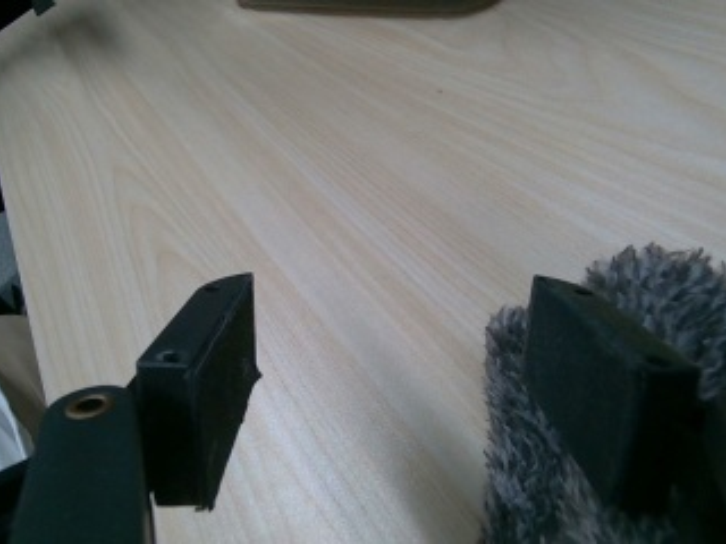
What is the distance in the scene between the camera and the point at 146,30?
13.94 inches

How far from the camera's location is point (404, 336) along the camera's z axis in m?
0.153

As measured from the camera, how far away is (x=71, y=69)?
0.361m

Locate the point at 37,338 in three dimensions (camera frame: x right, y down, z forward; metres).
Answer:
(-0.142, 0.029, 0.208)

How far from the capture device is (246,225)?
20.4 cm

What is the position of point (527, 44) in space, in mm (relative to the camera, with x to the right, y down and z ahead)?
(68, -95, 208)

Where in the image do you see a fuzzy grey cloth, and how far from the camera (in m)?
(656,295), 0.118 m

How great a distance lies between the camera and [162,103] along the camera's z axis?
285 mm

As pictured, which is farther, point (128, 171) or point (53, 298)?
point (128, 171)

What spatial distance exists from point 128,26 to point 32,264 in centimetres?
22.7

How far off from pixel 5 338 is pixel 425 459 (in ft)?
1.126

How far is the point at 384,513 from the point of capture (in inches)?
5.01

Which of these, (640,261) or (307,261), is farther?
(307,261)

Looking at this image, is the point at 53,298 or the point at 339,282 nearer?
the point at 339,282

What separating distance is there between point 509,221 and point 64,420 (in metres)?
0.139

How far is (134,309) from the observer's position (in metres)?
0.198

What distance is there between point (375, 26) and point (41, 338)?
21.8 cm

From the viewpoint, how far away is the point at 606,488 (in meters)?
0.074
